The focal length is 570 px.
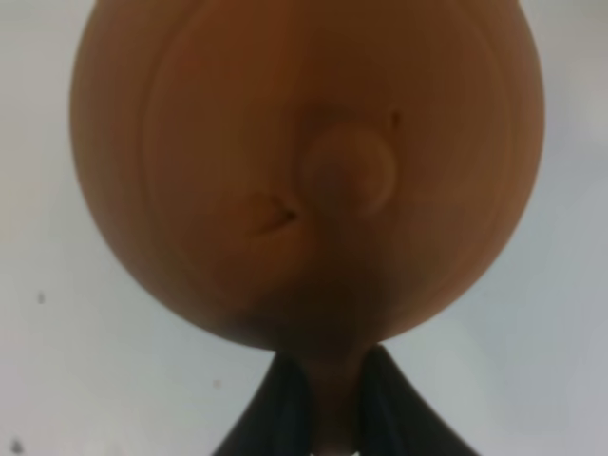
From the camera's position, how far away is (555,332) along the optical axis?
0.252m

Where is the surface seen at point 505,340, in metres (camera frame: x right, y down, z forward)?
(0.088, 0.047, 0.250)

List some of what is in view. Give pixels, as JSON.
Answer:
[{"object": "brown teapot", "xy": [306, 171]}]

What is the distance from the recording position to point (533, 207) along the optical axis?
25.6 centimetres

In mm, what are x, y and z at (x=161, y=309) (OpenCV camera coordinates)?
(-58, 32, 238)

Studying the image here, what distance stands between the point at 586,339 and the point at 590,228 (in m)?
0.049

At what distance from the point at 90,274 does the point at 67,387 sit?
0.150 ft

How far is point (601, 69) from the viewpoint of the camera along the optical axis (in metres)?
0.265

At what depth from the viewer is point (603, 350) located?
0.253 meters

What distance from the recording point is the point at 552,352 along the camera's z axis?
251 millimetres

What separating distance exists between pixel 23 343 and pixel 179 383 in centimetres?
6.4

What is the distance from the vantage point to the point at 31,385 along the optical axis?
0.231 metres

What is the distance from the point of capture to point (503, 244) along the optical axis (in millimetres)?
251

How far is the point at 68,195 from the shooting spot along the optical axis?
0.237 metres

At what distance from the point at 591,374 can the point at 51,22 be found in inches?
10.80
